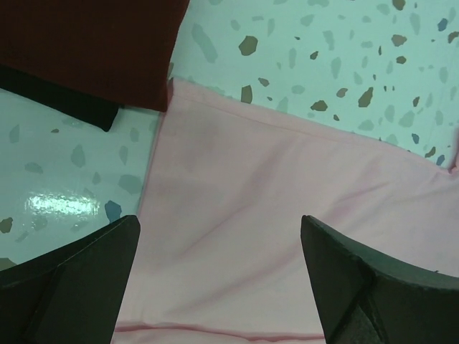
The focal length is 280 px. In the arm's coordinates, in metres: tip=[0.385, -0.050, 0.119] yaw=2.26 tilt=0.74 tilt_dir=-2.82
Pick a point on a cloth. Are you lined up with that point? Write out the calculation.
Cloth: pixel (239, 168)
Going straight down, the gripper lands at: (185, 183)
Offset right in the picture ≈ 0.050 m
Offset up in the picture ≈ 0.012 m
Picture right, in the arm's axes = (cos(yaw), sin(yaw)) = (cos(2.26), sin(2.26)) = (-0.636, 0.772)
Picture up, in the arm's axes = (-sin(yaw), cos(yaw)) = (-0.772, -0.636)
Move = offset right · picture right + offset up · picture up = 0.050 · (-0.636, 0.772) + 0.012 · (-0.772, -0.636) = (-0.041, 0.031) m
New position = tip + move = (0.385, -0.050) + (-0.041, 0.031) = (0.344, -0.019) m
Distance to move = √((-0.041)² + 0.031²) = 0.051 m
Lined up (within 0.02 m)? 0.051 ≥ 0.02, so no
